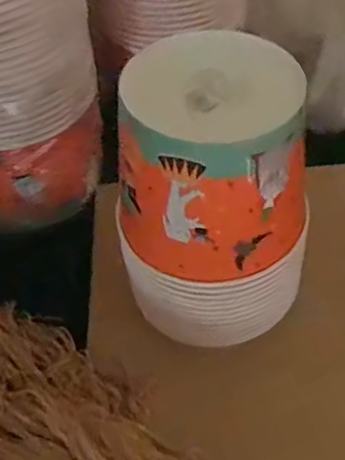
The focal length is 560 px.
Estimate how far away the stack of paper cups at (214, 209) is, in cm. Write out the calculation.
Endpoints: (212, 30), (212, 348)
Actual span ≈ 25.8 cm
Apparent span = 348 - 30 = 318 px
Depth = focal length × actual span / apparent span = 560 × 25.8 / 318 = 45.4 cm
